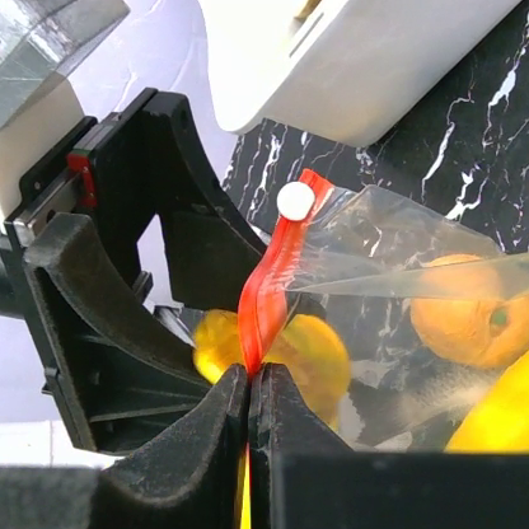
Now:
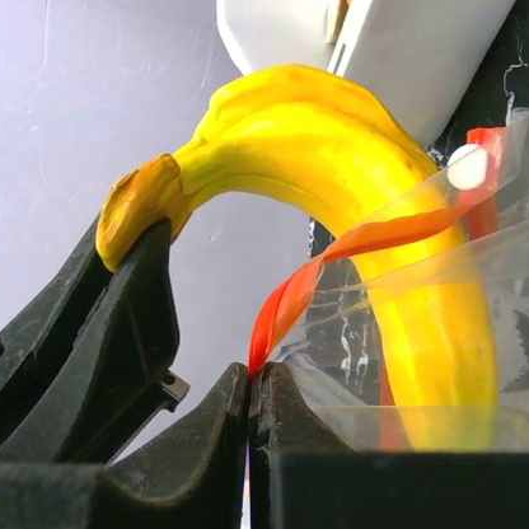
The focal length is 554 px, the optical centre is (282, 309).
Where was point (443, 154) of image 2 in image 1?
[373, 160]
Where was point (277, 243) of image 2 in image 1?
hidden
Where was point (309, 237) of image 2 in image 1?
hidden
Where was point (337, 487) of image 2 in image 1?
on the gripper
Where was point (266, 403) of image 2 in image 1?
on the gripper
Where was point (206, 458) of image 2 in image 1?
on the gripper
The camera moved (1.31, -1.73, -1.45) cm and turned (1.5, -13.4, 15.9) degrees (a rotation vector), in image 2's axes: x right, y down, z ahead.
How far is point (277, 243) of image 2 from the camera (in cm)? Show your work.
In image 1: hidden, so can't triangulate
Depth by eye ≈ 79.6 cm
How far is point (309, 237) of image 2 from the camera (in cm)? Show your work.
In image 1: hidden, so can't triangulate
Depth by eye ≈ 77.0 cm
